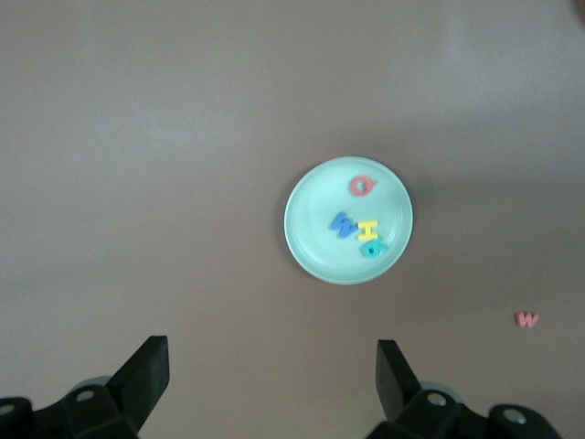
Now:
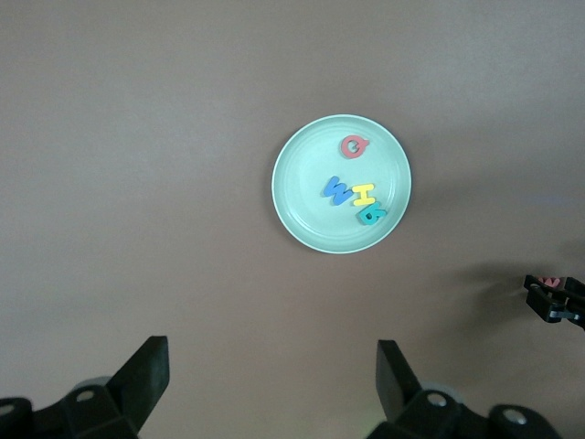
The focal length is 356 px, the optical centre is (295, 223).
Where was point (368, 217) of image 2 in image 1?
[370, 251]
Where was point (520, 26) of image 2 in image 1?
[521, 88]
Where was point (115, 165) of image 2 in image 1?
[136, 186]
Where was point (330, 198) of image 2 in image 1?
[337, 231]
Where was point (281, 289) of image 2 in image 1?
[283, 311]
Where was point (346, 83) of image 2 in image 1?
[360, 127]
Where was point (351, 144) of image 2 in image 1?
[359, 184]
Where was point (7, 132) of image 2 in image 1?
[35, 148]
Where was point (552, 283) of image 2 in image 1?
[533, 321]
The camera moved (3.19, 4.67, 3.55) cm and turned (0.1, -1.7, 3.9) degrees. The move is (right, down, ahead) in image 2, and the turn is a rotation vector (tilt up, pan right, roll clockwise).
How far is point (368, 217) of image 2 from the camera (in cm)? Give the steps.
Same point in image 1: (370, 251)
Lens distortion: small
Without the rotation = (370, 251) rotated by (-0.1, 1.7, -3.9) degrees = (383, 246)
Shift in y = 246 - 217 = 29 px
Pixels from centre = 246 - 223 = 23 px
Depth = (focal length × move down - pixels from centre × move ahead) / shift = (356 × 4.67 - 23 × 3.55) / 29 = (1662.52 - 81.65) / 29 = 1580.87 / 29 = 54.5 cm
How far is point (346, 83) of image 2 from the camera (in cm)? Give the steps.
Same point in image 1: (360, 127)
Lens distortion: small
Without the rotation = (360, 127) rotated by (-0.1, 1.7, -3.9) degrees = (364, 123)
Shift in y = 123 - 83 = 40 px
Pixels from centre = 123 - 223 = -100 px
Depth = (focal length × move down - pixels from centre × move ahead) / shift = (356 × 4.67 - (-100) × 3.55) / 40 = (1662.52 - (-355)) / 40 = 2017.52 / 40 = 50.4 cm
